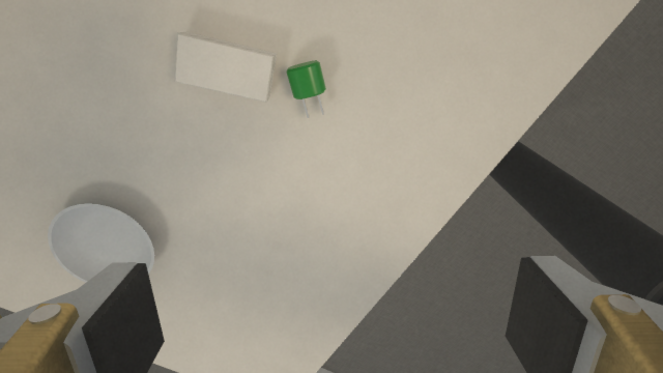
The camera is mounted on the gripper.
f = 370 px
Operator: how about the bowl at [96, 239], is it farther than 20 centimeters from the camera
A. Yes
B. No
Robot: A.
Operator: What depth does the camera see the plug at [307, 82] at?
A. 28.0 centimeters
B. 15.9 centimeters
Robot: A.
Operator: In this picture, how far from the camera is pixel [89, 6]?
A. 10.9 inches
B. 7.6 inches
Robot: A.
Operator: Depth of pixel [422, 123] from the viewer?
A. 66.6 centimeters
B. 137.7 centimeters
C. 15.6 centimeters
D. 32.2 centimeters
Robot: D.
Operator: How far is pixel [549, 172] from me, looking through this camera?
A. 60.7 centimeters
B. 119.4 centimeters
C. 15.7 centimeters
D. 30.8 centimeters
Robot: A.
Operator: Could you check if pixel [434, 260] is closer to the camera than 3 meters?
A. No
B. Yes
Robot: B.
